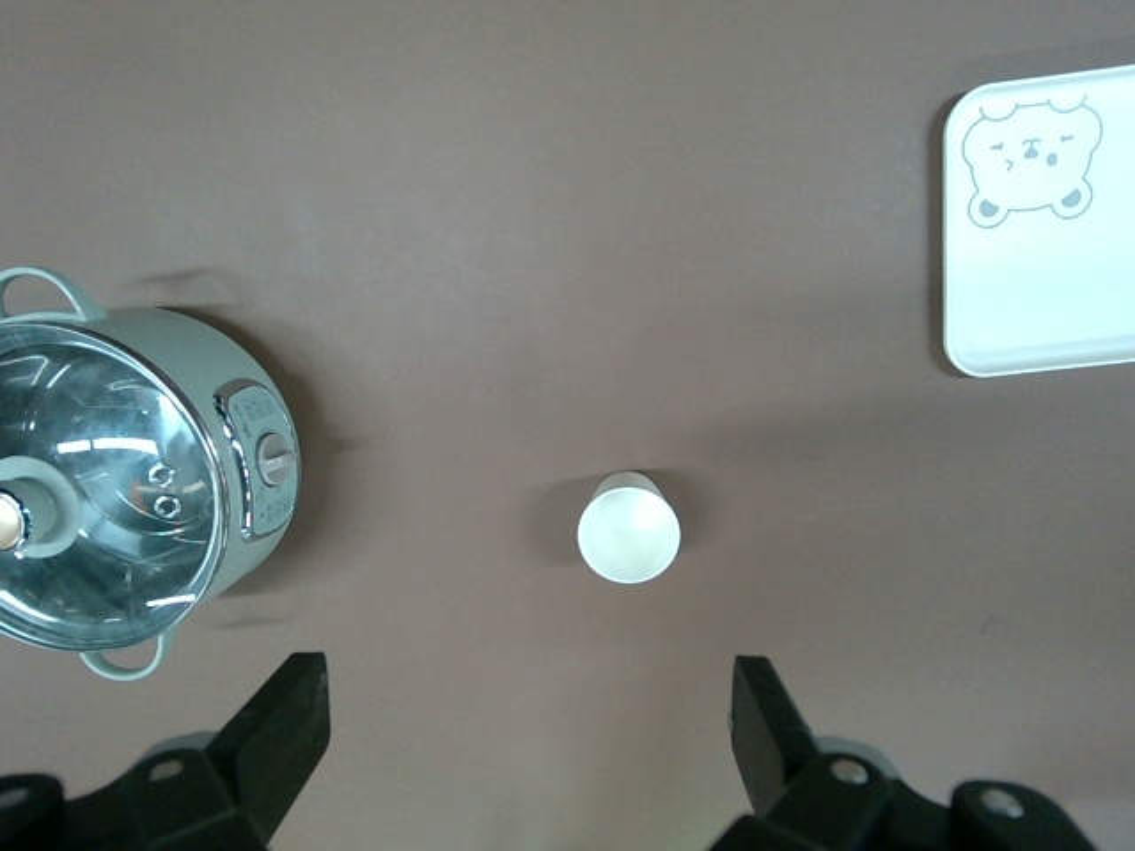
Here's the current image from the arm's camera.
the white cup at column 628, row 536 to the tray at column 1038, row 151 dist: 43.2 centimetres
